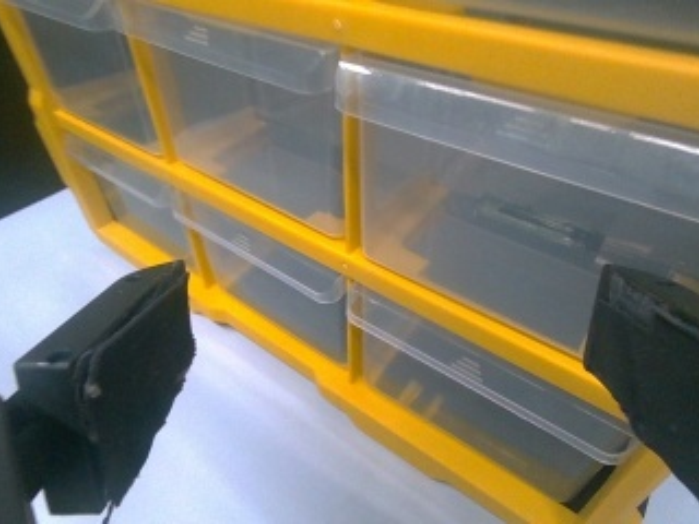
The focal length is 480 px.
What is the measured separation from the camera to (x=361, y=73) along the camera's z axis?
13.6 centimetres

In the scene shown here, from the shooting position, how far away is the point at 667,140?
0.100 m

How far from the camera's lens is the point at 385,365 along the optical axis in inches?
9.23

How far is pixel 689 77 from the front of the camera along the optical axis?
0.305 feet

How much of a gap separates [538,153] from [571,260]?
3.9 cm

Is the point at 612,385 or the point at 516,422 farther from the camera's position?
the point at 516,422

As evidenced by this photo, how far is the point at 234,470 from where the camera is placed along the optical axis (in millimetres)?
250

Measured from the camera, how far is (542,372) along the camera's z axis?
16.1 cm

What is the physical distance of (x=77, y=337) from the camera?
66 mm

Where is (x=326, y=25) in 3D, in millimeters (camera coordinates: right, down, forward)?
(-7, -69, 138)

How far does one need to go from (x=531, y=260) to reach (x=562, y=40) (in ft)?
0.206

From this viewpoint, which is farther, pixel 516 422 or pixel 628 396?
pixel 516 422

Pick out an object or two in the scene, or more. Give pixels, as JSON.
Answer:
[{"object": "clear drawers", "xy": [553, 206]}]

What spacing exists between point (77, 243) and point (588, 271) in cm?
39.1

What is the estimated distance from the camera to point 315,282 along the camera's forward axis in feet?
0.698

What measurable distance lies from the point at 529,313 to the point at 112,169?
0.837ft

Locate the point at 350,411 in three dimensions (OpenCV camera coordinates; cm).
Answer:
(0.1, 8.2, 25.9)

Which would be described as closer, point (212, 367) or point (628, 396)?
point (628, 396)
